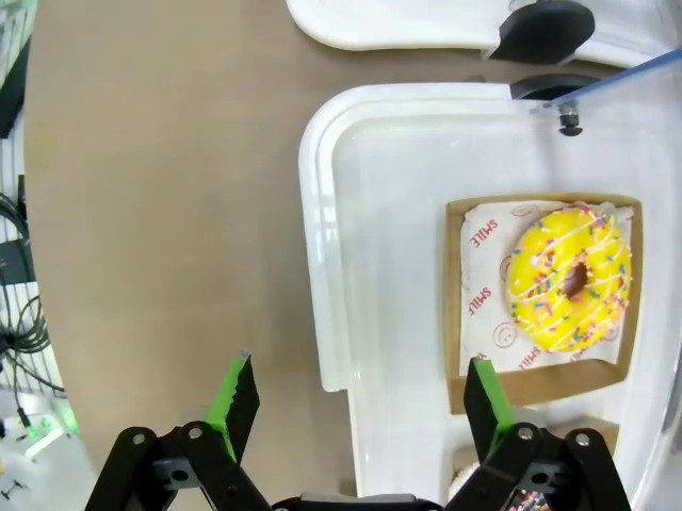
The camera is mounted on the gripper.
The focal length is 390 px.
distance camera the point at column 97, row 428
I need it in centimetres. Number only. 27.8
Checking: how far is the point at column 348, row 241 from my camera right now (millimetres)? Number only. 239
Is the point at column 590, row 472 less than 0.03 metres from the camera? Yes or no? no
